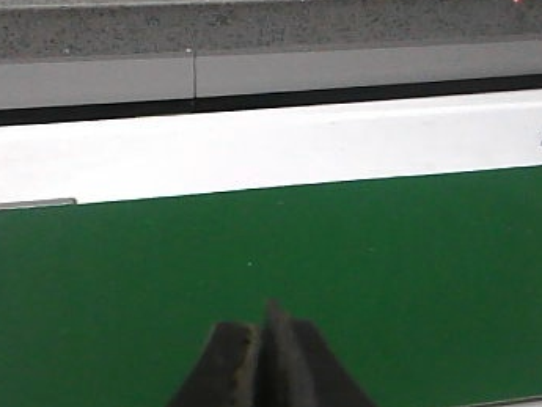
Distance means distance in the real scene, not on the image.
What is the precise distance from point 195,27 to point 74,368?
0.29m

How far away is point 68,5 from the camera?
1.696 feet

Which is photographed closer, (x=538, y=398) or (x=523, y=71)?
(x=538, y=398)

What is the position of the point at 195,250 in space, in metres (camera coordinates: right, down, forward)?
(-0.038, 0.024, 0.391)

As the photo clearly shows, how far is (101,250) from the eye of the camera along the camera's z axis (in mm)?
388

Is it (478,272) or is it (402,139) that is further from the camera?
(402,139)

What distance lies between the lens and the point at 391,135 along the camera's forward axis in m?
0.59

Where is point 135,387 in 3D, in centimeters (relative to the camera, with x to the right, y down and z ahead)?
(-5.8, 7.9, 33.1)

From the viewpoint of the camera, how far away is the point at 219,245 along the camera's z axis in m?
0.40

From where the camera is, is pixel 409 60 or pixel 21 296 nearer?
pixel 21 296

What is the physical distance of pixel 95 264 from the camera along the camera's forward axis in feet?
1.25

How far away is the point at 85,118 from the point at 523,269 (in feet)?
1.13

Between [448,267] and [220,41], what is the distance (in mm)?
257

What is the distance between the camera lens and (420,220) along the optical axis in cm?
41.6

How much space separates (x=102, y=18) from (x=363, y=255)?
26.0 cm

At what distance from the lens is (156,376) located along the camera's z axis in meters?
0.34

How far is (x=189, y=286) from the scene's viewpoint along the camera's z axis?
0.37 metres

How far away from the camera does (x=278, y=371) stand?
0.11 metres

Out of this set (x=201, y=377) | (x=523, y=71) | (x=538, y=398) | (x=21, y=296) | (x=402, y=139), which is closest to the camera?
(x=201, y=377)

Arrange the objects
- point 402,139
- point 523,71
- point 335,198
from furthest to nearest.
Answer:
point 523,71
point 402,139
point 335,198

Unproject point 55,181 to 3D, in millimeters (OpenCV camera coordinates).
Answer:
(-148, -15, 528)

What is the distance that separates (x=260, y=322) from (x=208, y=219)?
3.07 inches

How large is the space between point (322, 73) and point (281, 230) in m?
0.23
